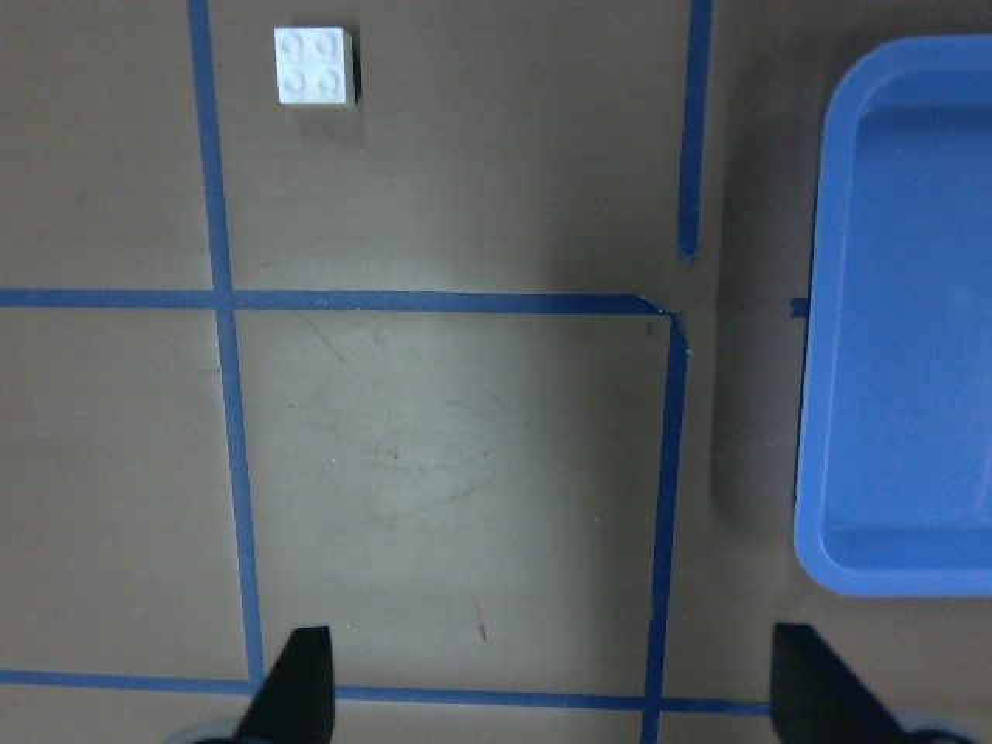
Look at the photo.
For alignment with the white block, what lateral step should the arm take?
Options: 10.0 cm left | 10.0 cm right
10.0 cm left

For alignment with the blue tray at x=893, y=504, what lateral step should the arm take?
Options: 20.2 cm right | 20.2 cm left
20.2 cm right

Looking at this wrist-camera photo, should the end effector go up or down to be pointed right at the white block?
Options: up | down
up

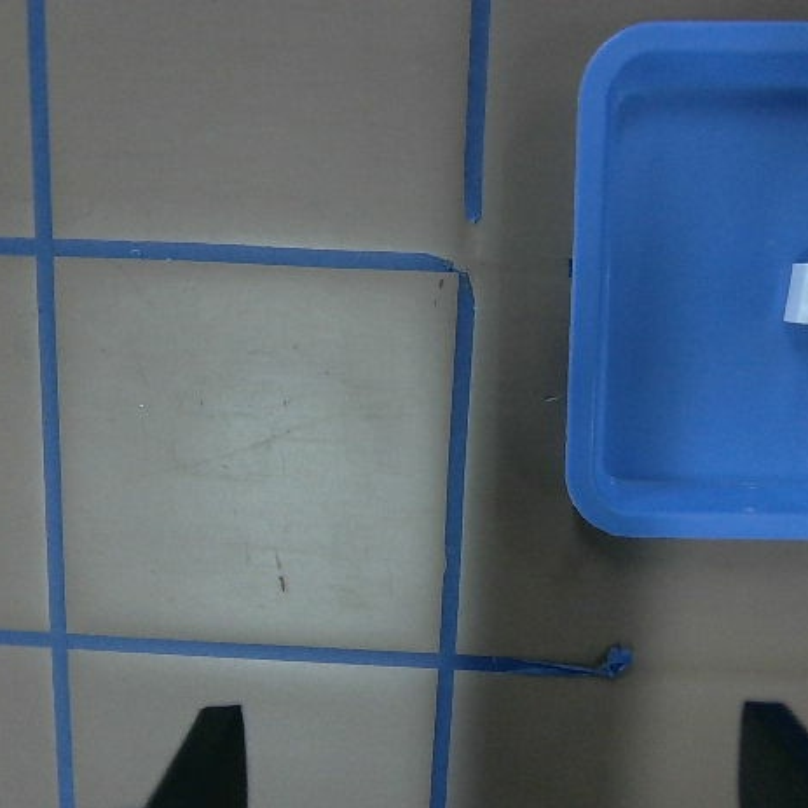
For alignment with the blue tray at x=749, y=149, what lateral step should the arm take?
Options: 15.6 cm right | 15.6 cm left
15.6 cm right

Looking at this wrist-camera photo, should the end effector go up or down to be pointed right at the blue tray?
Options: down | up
up

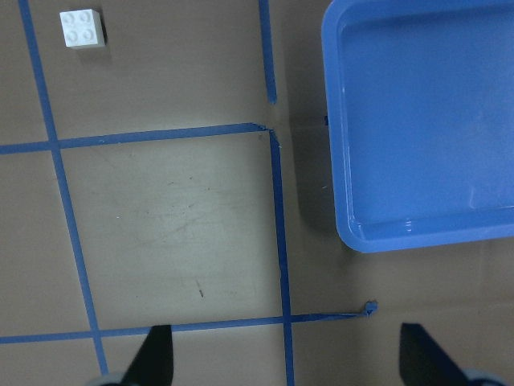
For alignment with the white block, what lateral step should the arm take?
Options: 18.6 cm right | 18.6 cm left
18.6 cm left

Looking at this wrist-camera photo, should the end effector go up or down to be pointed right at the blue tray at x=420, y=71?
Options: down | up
up

